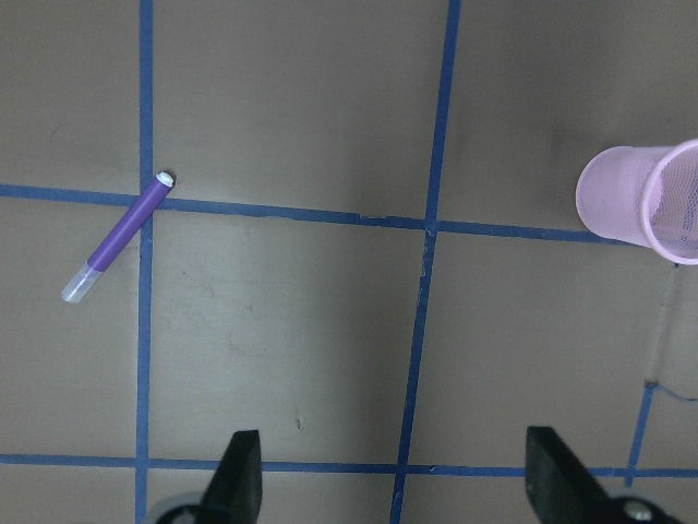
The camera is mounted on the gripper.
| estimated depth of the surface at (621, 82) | 0.433 m. |
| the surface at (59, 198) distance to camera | 0.407 m. |
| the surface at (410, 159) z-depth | 0.429 m. |
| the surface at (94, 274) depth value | 0.413 m. |
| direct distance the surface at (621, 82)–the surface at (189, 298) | 0.415 m. |
